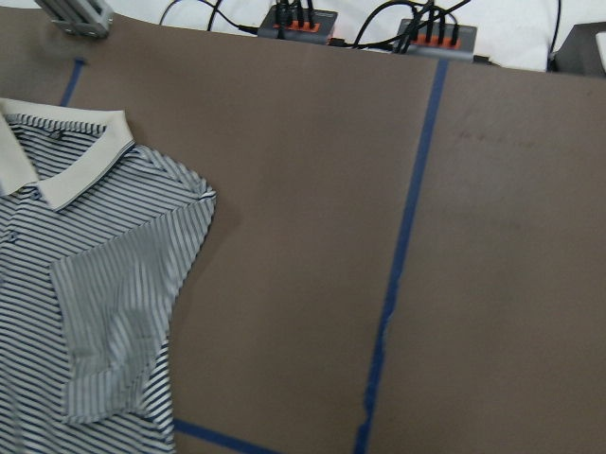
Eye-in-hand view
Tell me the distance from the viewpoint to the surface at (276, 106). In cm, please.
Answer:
45.3 cm.
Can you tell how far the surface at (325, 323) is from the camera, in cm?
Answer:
Roughly 39.0 cm.
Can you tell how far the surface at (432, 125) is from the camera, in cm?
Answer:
Approximately 42.0 cm.
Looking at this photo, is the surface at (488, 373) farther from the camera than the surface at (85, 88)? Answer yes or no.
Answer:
no
